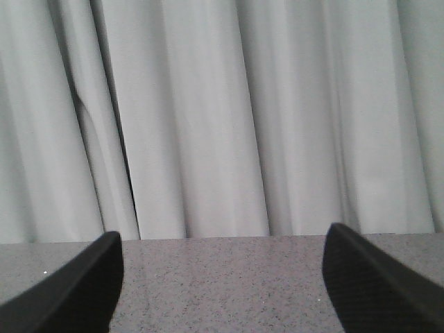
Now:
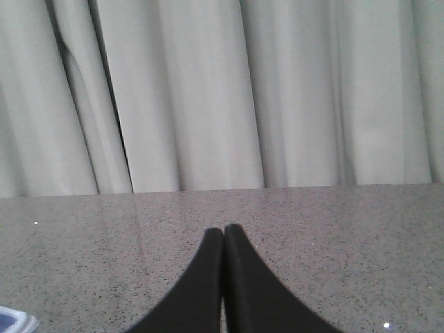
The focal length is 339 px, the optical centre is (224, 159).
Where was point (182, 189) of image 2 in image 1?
[188, 237]
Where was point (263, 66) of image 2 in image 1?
[266, 119]
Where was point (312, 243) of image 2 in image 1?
[318, 299]
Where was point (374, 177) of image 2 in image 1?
[378, 227]
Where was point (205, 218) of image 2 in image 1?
[212, 269]
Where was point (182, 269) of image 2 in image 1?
[189, 327]
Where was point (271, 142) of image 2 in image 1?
[276, 190]
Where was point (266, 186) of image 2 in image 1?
[271, 234]
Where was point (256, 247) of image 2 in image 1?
[263, 303]
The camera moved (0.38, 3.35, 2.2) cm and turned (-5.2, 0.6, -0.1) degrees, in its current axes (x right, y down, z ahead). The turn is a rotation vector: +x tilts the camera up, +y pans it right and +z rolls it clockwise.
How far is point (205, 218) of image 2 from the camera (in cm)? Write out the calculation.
Same point in image 1: (212, 269)
Lens distortion: small
Corrected for the turn = (212, 269) rotated by (5.2, -0.6, 0.1) degrees = (209, 236)
Parallax in y = 236 - 218 = 18 px
Pixels from centre = 236 - 159 = 77 px
Depth = (focal length * move down - pixels from centre * move ahead) / parallax = (339 * 3.35 - 77 * 2.2) / 18 = (1135.65 - 169.4) / 18 = 966.25 / 18 = 53.7 cm
